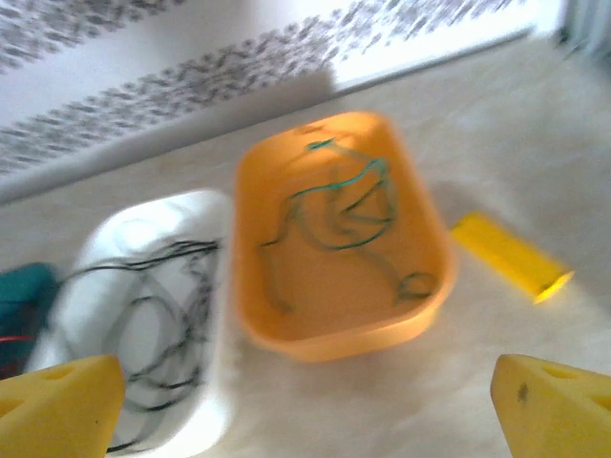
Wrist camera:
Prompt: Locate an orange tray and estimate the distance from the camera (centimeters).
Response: (333, 339), 24.5 cm

